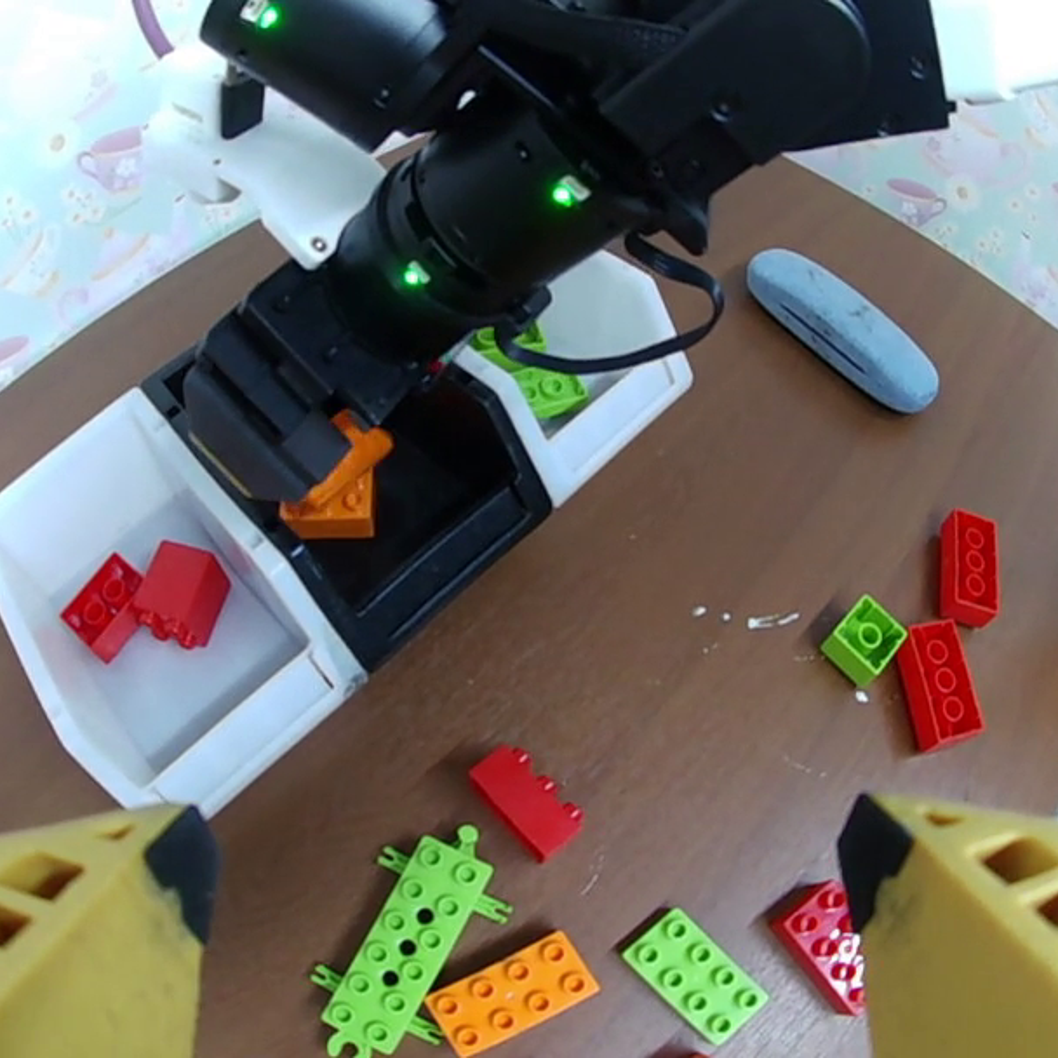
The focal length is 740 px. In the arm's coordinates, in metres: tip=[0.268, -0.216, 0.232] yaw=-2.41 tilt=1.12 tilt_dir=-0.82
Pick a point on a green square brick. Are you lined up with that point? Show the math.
Green square brick: pixel (676, 956)
Spot straight below the gripper: (529, 934)
Offset right in the image ~ 0.062 m
Offset up in the image ~ -0.014 m
Image right, in the arm's axes = (cos(yaw), sin(yaw)) = (cos(-2.41), sin(-2.41)) = (-0.744, -0.668)
Image up, in the arm's axes = (-sin(yaw), cos(yaw)) = (0.668, -0.744)
Move = offset right * image right + offset up * image up = 0.062 * (-0.744, -0.668) + (-0.014) * (0.668, -0.744) = (-0.055, -0.031) m
Goal = tip + move = (0.268, -0.216) + (-0.055, -0.031) = (0.213, -0.247) m
Distance to move = sqrt((-0.055)**2 + (-0.031)**2) = 0.063 m
Lined up (within 0.02 m)? 0.063 >= 0.02, so no
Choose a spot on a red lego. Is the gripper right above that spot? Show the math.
Red lego: pixel (521, 796)
Spot straight below the gripper: (529, 934)
Offset right in the image ~ -0.003 m
Offset up in the image ~ 0.056 m
Image right, in the arm's axes = (cos(yaw), sin(yaw)) = (cos(-2.41), sin(-2.41)) = (-0.744, -0.668)
Image up, in the arm's axes = (-sin(yaw), cos(yaw)) = (0.668, -0.744)
Move = offset right * image right + offset up * image up = -0.003 * (-0.744, -0.668) + 0.056 * (0.668, -0.744) = (0.040, -0.040) m
Goal = tip + move = (0.268, -0.216) + (0.040, -0.040) = (0.308, -0.256) m
Distance to move = sqrt(0.040**2 + (-0.040)**2) = 0.057 m
Lined up (within 0.02 m)? 0.057 >= 0.02, so no
